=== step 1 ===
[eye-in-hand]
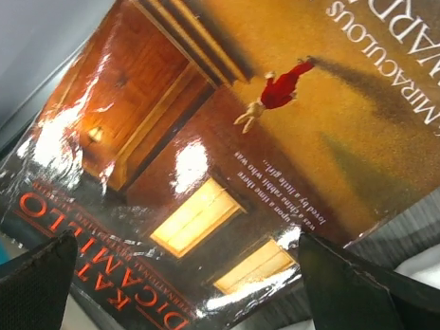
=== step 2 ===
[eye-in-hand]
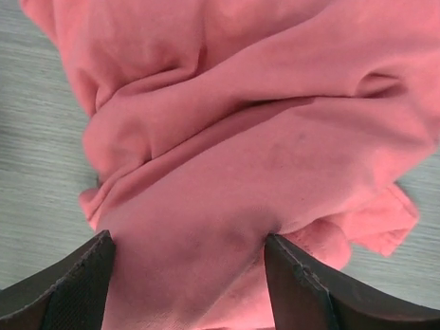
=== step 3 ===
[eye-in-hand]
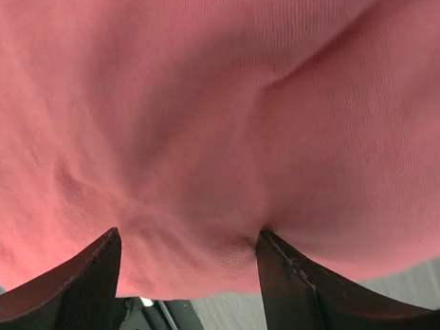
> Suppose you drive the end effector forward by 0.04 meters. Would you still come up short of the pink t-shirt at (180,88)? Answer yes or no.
no
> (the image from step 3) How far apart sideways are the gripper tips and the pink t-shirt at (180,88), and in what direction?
left: 0.003 meters
